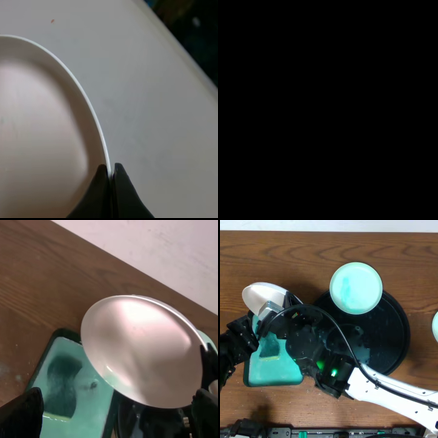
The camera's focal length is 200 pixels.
Query: From the tips of the fingers, how far is it to the bin seen at (62, 370), in cm? Round it.
Result: Approximately 37 cm
